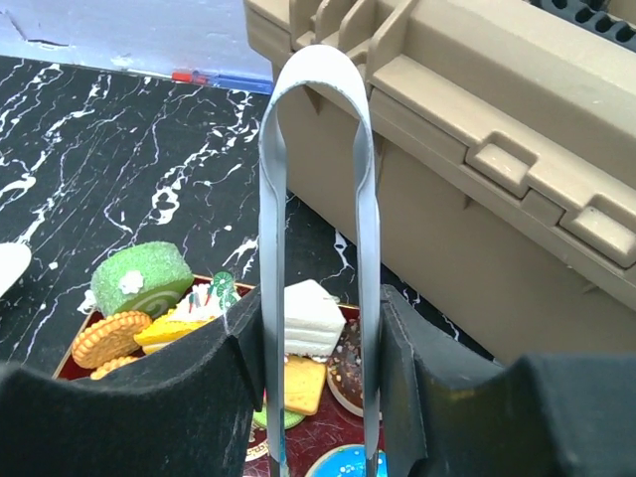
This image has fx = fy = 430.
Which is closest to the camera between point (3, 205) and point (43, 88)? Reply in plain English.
Comparing how far point (3, 205) and point (43, 88) are from the camera, the nearer is point (3, 205).

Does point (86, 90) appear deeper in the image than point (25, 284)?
Yes

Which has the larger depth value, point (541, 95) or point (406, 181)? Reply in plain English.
As for point (541, 95) and point (406, 181), the farther away is point (406, 181).

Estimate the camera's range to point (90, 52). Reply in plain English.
The distance between the camera and point (90, 52) comes out to 0.517 m.

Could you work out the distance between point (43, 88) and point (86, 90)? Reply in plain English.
In the real scene, point (43, 88) and point (86, 90) are separated by 0.045 m, point to point.

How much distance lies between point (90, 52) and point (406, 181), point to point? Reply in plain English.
As the crow flies, point (90, 52) to point (406, 181) is 0.446 m.

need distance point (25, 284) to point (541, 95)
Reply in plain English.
The actual distance between point (25, 284) and point (541, 95) is close to 0.367 m.

